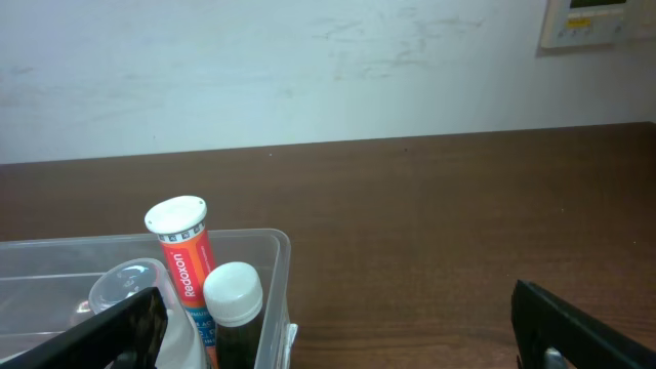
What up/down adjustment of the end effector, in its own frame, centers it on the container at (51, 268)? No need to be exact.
Down: 10 cm.

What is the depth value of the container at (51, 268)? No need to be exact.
26 cm.

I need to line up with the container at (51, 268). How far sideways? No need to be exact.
Left: 21 cm.

